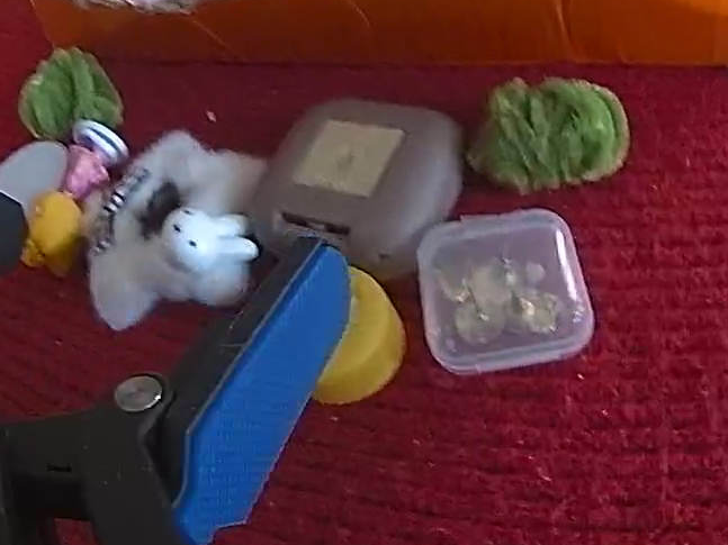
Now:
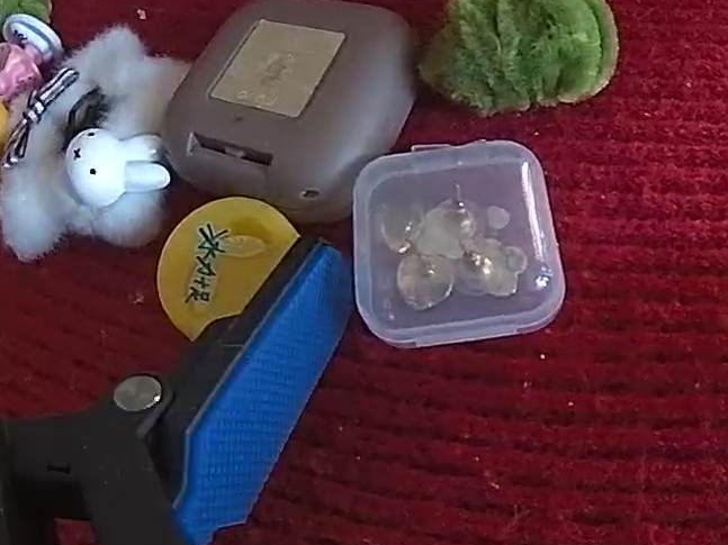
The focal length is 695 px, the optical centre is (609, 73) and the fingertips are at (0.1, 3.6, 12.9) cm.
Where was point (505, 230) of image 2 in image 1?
[542, 281]
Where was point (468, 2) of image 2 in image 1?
[506, 101]
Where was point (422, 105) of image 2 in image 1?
[469, 185]
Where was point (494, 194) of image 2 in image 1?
[532, 253]
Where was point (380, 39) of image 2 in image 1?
[432, 133]
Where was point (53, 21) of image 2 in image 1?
[122, 122]
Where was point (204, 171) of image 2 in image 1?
[288, 242]
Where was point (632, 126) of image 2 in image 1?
[643, 196]
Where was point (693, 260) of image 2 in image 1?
[698, 297]
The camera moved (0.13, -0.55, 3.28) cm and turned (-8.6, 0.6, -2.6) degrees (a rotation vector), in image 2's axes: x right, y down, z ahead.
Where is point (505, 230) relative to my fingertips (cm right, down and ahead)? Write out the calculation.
Same point in image 1: (542, 281)
Lens distortion: small
Corrected for the turn = (542, 281) rotated by (8.6, -0.6, 2.6) degrees = (530, 168)
Disparity in y = 168 − 230 = -62 px
Pixels from centre = 168 − 73 = 95 px
Depth = (focal length × move down − pixels from centre × move ahead) / disparity = (695 × (-0.55) − 95 × 3.28) / (-62) = (-382.25 − 311.6) / (-62) = -693.85 / (-62) = 11.2 cm
Right of the camera = (x − centre x) × depth / focal length = (505 − 609) × 11.2 / 695 = -1.7 cm
Down from the camera = (y − centre y) × depth / focal length = (230 − 73) × 11.2 / 695 = 2.5 cm
From the fingertips = (right, down, depth) − fingertips = (-1.7, 2.5, 11.2) − (0.1, 3.6, 12.9) = (-1.8, -1.1, -1.7) cm
Is that point where the fingertips would close? maybe
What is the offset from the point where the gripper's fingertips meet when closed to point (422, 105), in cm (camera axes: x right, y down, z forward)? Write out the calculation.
Same point in image 1: (469, 185)
Lens distortion: small
Corrected for the turn = (469, 185) rotated by (8.6, -0.6, 2.6) degrees = (461, 73)
Disparity in x = 461 − 422 = 39 px
Pixels from centre = 461 − 609 = -148 px
Depth = (focal length × move right − pixels from centre × move ahead) / disparity = (695 × 0.13 − (-148) × 3.28) / 39 = (90.35 − (-485.44)) / 39 = 575.79 / 39 = 14.8 cm
Right of the camera = (x − centre x) × depth / focal length = (422 − 609) × 14.8 / 695 = -4.0 cm
Down from the camera = (y − centre y) × depth / focal length = (105 − 73) × 14.8 / 695 = 0.7 cm
From the fingertips = (right, down, depth) − fingertips = (-4.0, 0.7, 14.8) − (0.1, 3.6, 12.9) = (-4.1, -2.9, 1.9) cm
Is that point where the fingertips would close? no
